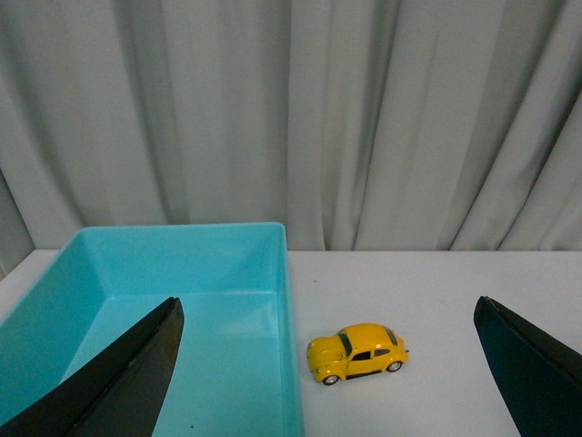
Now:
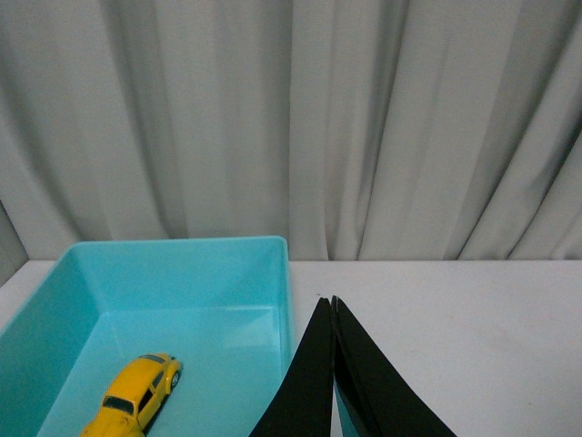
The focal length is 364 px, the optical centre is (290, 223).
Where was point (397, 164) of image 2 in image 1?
[391, 155]
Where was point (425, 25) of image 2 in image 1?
[415, 22]
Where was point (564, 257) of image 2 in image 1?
[551, 248]
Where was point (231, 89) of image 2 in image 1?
[233, 83]
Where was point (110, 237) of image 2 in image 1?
[115, 224]
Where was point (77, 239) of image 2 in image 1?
[83, 226]
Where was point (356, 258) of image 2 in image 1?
[352, 248]
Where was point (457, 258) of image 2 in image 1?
[450, 248]
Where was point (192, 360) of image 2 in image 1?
[194, 341]
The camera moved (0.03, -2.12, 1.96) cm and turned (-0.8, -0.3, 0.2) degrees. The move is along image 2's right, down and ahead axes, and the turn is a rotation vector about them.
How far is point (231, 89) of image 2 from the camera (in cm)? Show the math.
In image 1: (233, 83)
Lens distortion: small
Corrected for the turn = (233, 83) rotated by (0.8, 0.3, -0.2) degrees = (234, 77)
Shift in y = 77 - 89 = -12 px
Pixels from centre = 77 - 223 = -146 px
Depth = (focal length * move down - pixels from centre * move ahead) / shift = (364 * (-2.12) - (-146) * 1.96) / (-12) = (-771.68 - (-286.16)) / (-12) = -485.52 / (-12) = 40.5 cm
